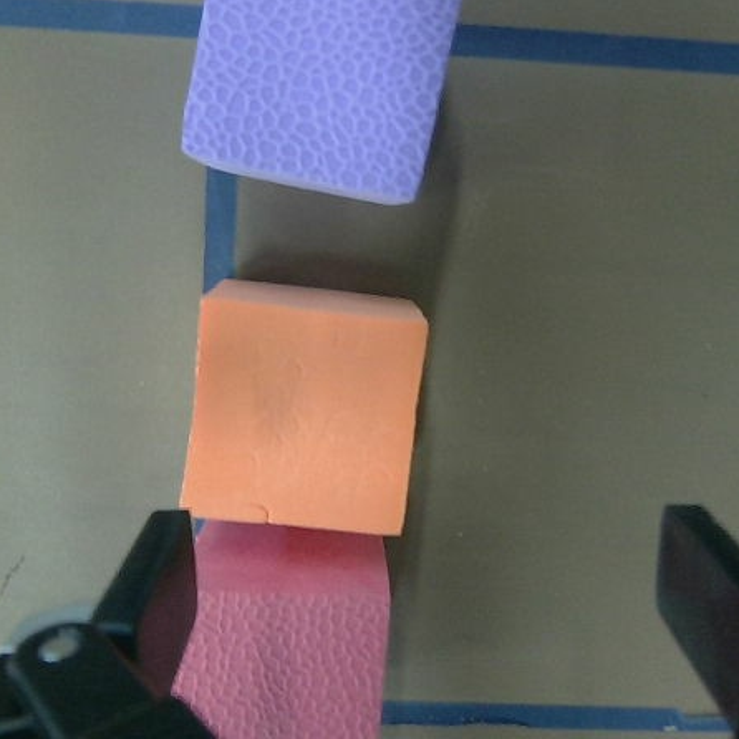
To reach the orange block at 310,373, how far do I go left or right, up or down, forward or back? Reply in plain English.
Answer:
0.028 m left, 0.020 m up and 0.047 m forward in the gripper frame.
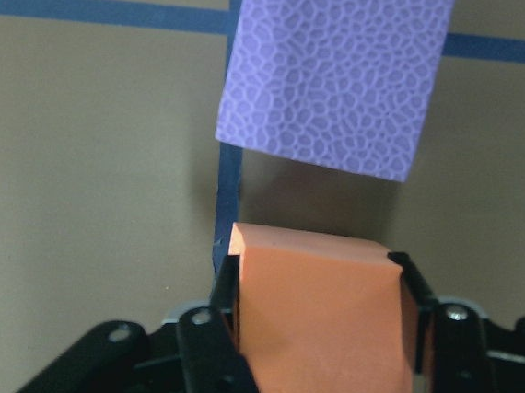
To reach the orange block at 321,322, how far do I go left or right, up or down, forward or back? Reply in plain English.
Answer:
0.000 m right, 0.002 m down and 0.028 m back in the gripper frame.
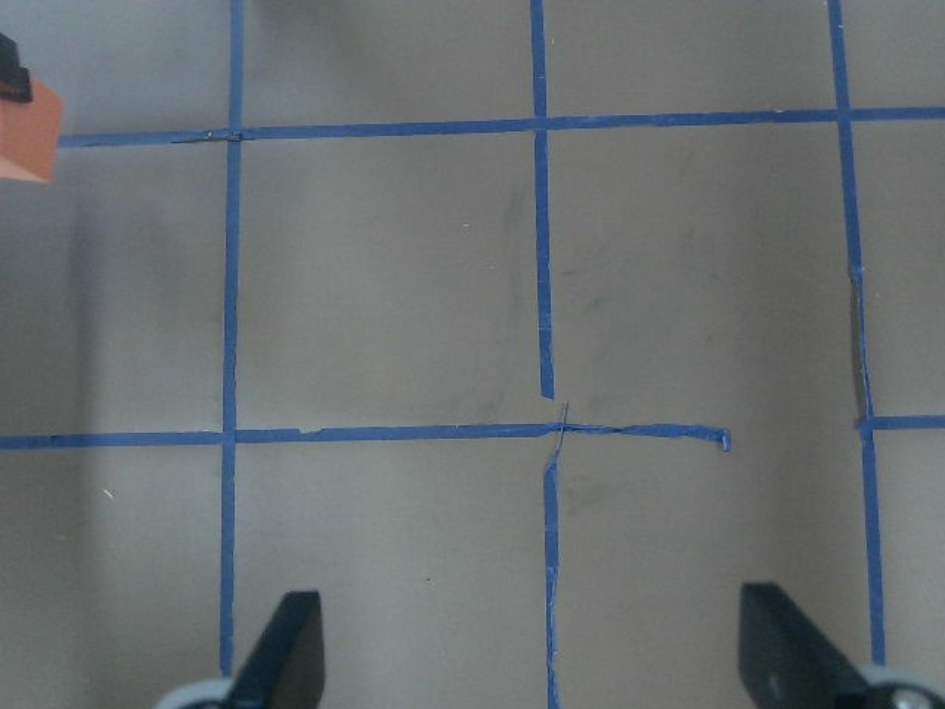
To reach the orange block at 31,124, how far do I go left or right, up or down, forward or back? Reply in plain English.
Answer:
0.289 m left, 0.173 m up and 0.278 m forward in the gripper frame.
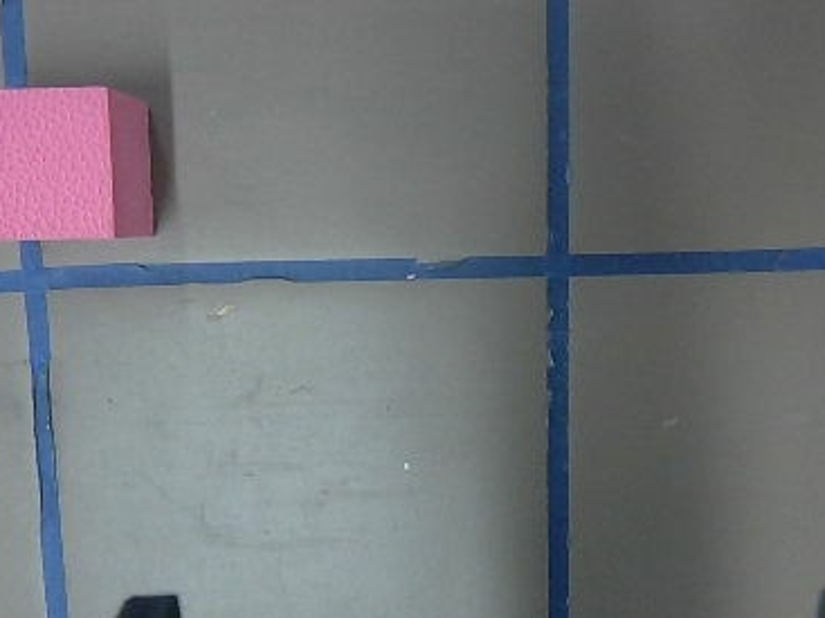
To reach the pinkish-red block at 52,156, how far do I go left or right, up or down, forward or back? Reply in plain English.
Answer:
0.164 m left, 0.063 m up and 0.272 m forward in the gripper frame.
